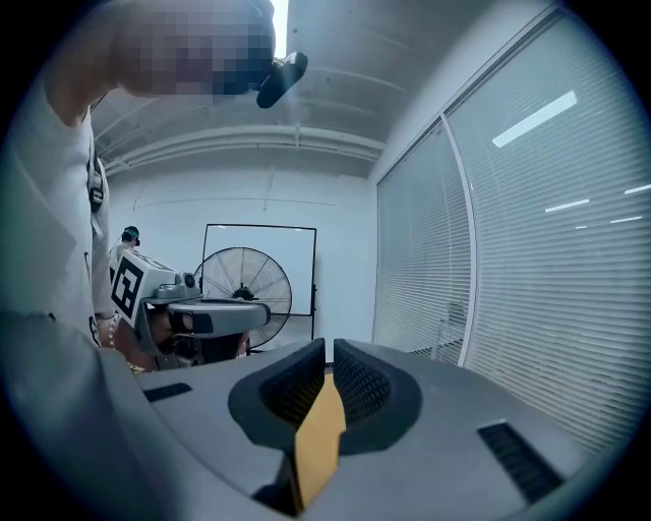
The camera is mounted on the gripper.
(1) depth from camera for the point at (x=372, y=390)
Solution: approximately 6.4 centimetres
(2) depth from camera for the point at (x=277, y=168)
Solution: approximately 204.3 centimetres
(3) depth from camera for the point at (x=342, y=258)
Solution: approximately 199.8 centimetres
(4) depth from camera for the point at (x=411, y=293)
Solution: approximately 116.4 centimetres
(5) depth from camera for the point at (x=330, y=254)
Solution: approximately 199.0 centimetres
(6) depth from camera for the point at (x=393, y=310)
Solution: approximately 138.0 centimetres
